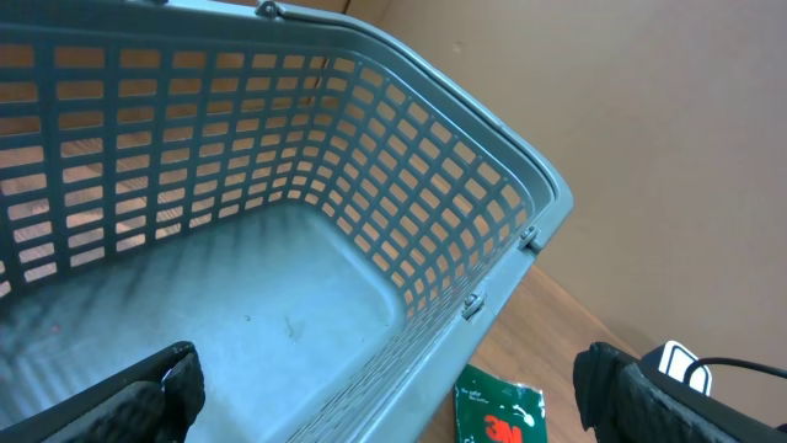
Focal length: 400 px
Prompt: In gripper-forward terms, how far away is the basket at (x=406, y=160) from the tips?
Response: 361 mm

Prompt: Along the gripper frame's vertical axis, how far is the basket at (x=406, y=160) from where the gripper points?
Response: 62 mm down

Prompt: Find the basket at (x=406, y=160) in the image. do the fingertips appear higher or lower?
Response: lower

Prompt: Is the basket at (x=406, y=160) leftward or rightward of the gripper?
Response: right

